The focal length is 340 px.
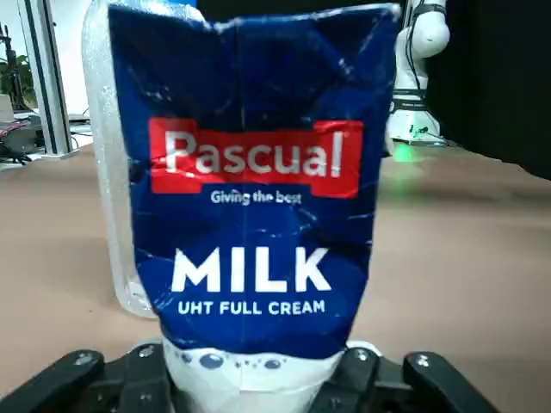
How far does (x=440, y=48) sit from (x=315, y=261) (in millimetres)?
1261

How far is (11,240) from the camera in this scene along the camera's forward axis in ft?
1.25

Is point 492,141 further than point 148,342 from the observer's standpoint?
Yes

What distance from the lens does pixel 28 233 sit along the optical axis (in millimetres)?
397

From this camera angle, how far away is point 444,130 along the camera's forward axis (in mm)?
1249

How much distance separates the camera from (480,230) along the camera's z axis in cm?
47.9

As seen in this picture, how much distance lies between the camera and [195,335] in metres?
0.08

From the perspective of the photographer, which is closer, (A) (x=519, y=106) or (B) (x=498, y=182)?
(B) (x=498, y=182)

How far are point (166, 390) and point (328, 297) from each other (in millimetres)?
46

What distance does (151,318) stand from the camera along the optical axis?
0.27 m

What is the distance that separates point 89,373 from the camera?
100mm

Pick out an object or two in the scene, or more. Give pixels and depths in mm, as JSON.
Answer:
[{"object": "milk", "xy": [250, 198], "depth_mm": 75}]

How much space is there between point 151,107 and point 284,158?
3.0 centimetres

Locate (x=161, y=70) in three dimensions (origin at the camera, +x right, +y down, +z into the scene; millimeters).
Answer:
(-24, -29, 68)

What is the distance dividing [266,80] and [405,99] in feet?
4.19

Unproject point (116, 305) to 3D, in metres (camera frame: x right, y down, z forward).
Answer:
(-0.137, 0.081, 0.283)

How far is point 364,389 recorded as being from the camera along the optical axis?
0.265 ft

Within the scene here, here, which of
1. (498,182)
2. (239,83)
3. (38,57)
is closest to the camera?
(239,83)
